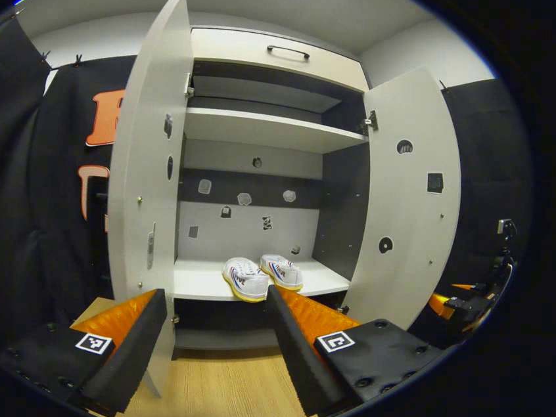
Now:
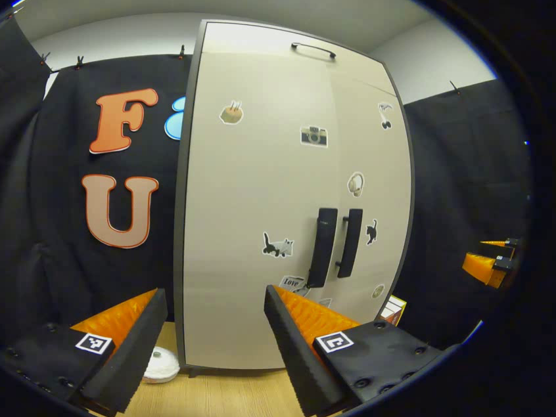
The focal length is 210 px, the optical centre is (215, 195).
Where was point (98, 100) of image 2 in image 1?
[95, 97]
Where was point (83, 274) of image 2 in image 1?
[76, 259]
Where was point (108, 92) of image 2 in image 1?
[104, 89]
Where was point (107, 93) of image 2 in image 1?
[103, 90]
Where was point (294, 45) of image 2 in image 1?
[270, 48]
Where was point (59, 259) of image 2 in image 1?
[55, 245]
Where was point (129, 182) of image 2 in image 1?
hidden
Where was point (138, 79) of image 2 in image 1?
hidden
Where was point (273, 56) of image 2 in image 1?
[249, 58]
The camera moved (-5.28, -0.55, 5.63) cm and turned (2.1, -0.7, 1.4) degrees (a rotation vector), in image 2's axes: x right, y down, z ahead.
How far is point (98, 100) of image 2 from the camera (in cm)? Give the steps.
Same point in image 1: (95, 97)
Lens distortion: too large to triangulate
Depth by eye: about 79.2 cm
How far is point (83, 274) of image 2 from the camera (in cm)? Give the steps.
Same point in image 1: (76, 259)
Lens distortion: too large to triangulate
Depth by eye: about 76.6 cm
